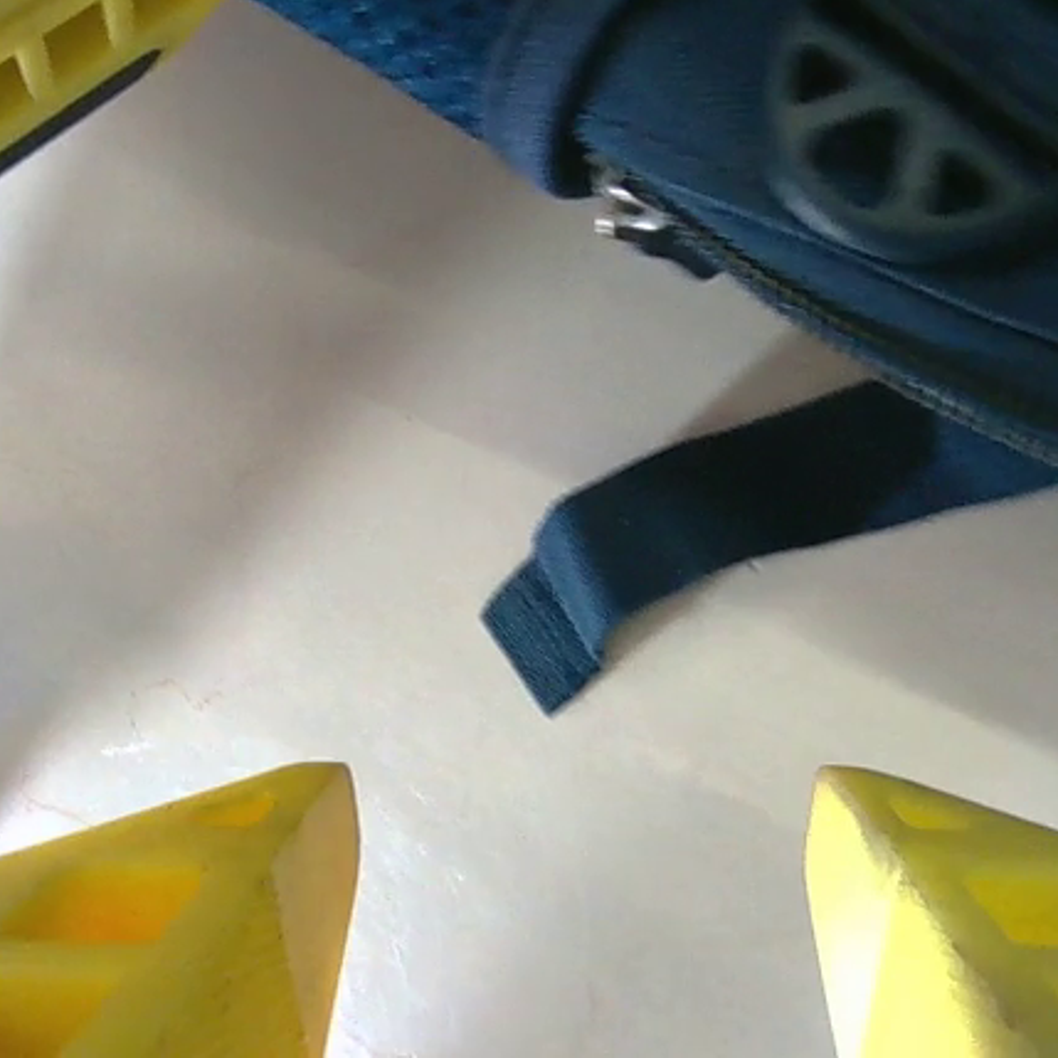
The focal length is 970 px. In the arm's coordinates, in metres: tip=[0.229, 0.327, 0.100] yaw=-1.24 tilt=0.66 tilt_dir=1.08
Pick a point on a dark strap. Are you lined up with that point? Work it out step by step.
Dark strap: at (852, 464)
Spot straight below the gripper: (803, 663)
Error right in the image ≈ 0.009 m
Error up in the image ≈ 0.034 m
Image right, in the arm's axes = (cos(yaw), sin(yaw)) = (cos(-1.24), sin(-1.24)) = (0.325, -0.946)
Image up, in the arm's axes = (-sin(yaw), cos(yaw)) = (0.946, 0.325)
Move = error right * image right + error up * image up = 0.009 * (0.325, -0.946) + 0.034 * (0.946, 0.325) = (0.035, 0.003) m
Goal = tip + move = (0.229, 0.327) + (0.035, 0.003) = (0.264, 0.330) m
Distance to move = sqrt(0.035^2 + 0.003^2) = 0.035 m
Lined up (within 0.02 m)? 0.035 >= 0.02, so no
